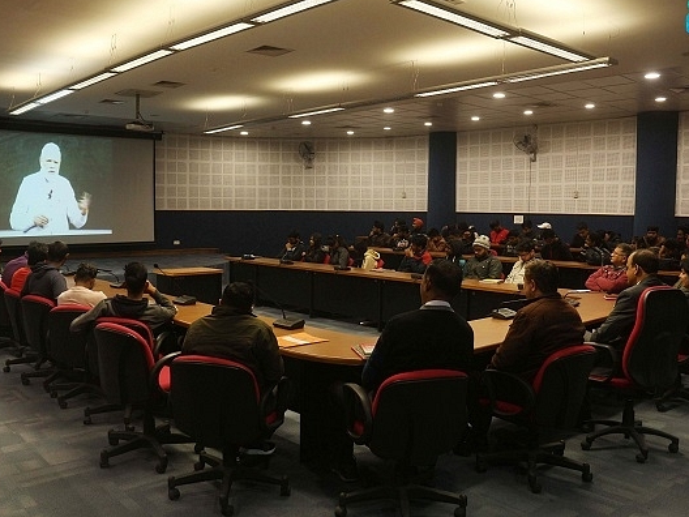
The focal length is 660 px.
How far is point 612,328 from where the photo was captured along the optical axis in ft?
13.6

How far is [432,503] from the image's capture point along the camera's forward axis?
10.8 feet

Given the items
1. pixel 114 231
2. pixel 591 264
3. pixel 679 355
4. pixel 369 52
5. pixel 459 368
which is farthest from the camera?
pixel 114 231

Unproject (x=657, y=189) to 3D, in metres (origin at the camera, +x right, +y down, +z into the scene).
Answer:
(5.55, -1.22, 11.77)

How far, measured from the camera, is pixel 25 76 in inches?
351

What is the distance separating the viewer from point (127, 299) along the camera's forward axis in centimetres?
401

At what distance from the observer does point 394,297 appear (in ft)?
25.2

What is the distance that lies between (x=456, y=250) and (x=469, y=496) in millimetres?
6011

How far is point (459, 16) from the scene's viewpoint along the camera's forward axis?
4.70 m

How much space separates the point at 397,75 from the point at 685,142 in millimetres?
6433

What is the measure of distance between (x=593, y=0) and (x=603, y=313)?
8.60 feet

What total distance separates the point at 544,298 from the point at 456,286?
0.71 m

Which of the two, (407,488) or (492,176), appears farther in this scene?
(492,176)

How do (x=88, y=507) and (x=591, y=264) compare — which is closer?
(x=88, y=507)

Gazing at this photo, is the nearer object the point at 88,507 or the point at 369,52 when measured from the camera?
the point at 88,507

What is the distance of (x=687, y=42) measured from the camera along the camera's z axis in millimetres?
6701

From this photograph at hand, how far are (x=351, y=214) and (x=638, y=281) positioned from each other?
12.8 meters

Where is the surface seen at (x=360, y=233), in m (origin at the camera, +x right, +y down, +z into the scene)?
(0.42, -0.66, 16.96)

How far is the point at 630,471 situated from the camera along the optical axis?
12.3ft

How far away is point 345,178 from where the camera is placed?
17060mm

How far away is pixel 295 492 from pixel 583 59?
478cm

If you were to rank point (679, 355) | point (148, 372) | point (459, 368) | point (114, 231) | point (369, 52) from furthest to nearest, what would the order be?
1. point (114, 231)
2. point (369, 52)
3. point (679, 355)
4. point (148, 372)
5. point (459, 368)

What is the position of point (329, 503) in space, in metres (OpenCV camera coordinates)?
(-0.08, 1.22, 3.30)
